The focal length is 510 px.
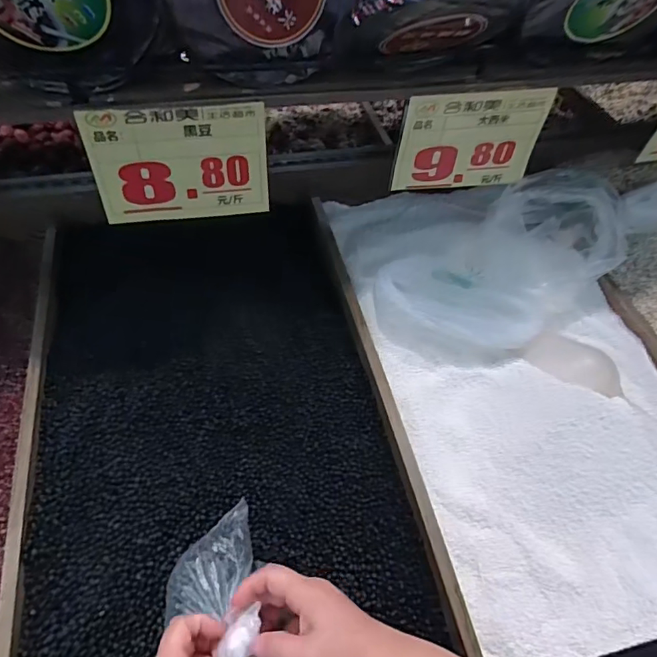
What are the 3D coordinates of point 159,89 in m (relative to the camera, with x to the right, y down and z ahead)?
(-0.197, -0.277, 0.589)

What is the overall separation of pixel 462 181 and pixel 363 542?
0.535 m

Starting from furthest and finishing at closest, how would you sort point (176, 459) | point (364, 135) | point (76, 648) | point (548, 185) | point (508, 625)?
1. point (364, 135)
2. point (548, 185)
3. point (176, 459)
4. point (508, 625)
5. point (76, 648)

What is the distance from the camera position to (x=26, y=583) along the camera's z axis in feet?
1.640

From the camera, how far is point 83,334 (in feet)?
2.375

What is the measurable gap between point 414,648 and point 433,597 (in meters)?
0.164

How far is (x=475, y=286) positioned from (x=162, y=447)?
0.464 metres

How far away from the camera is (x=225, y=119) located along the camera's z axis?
1.991 feet

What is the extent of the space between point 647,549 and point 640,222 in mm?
503

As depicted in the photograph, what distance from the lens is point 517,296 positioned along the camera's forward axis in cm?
73.5

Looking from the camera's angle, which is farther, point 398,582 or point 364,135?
point 364,135

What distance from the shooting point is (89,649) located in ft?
1.562

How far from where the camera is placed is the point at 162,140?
60.8cm

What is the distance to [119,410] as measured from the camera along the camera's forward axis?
60.8cm

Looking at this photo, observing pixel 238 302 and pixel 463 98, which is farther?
pixel 238 302

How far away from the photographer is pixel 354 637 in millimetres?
377

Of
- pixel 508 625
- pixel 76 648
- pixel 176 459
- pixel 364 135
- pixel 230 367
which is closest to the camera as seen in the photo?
pixel 76 648

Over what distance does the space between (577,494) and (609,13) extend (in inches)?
22.46

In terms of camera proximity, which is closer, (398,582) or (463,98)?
(398,582)

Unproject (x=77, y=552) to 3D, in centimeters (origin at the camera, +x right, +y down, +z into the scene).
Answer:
(-26.1, 23.3, 52.6)

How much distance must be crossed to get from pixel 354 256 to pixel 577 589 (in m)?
0.541

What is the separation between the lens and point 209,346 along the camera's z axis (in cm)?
69.4

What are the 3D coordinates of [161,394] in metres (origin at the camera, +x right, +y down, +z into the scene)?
(-0.209, 0.082, 0.632)
